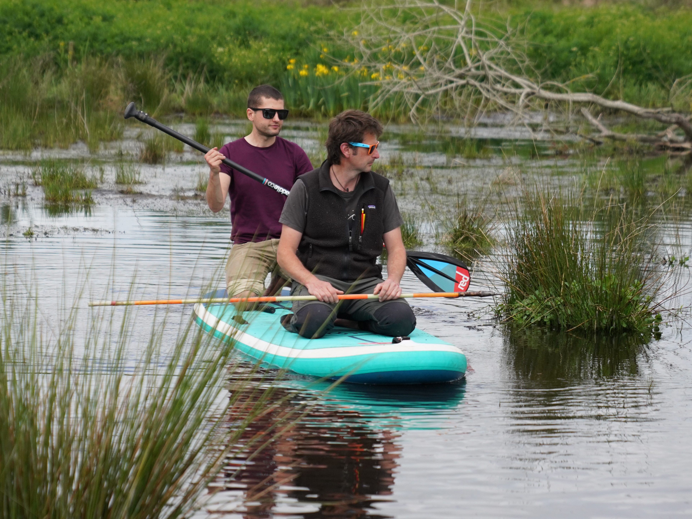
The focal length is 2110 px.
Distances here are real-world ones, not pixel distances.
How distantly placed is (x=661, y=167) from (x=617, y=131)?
34.4 ft

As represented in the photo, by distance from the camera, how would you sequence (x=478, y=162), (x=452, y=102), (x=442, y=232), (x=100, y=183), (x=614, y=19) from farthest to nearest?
1. (x=614, y=19)
2. (x=452, y=102)
3. (x=478, y=162)
4. (x=100, y=183)
5. (x=442, y=232)

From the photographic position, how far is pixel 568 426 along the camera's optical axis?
9.74 metres

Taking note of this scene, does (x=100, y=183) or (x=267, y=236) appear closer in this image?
(x=267, y=236)

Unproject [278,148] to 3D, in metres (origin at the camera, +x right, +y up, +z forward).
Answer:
(-0.44, 0.73, 13.93)

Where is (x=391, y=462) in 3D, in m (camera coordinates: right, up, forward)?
(0.19, -0.84, 8.70)

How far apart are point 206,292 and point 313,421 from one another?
132 inches

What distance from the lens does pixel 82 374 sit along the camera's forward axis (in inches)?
288

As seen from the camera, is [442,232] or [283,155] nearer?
[283,155]

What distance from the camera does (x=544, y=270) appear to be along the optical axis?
13553mm

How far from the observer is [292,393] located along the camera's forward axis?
959cm

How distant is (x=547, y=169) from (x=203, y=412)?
2375 centimetres

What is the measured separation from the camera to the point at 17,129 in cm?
2921

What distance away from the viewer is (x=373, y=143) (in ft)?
36.9

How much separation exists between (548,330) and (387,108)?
29855mm

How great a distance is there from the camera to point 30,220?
67.5ft

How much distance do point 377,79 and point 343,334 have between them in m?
33.0

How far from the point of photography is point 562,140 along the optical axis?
118 feet

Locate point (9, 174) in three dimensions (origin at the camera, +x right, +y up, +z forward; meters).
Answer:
(-4.16, 1.04, 26.03)

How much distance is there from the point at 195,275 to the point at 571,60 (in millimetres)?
35850

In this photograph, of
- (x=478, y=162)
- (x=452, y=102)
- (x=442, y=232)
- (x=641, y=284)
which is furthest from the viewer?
(x=452, y=102)

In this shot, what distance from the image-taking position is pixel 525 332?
13.6m

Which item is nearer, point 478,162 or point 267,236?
point 267,236
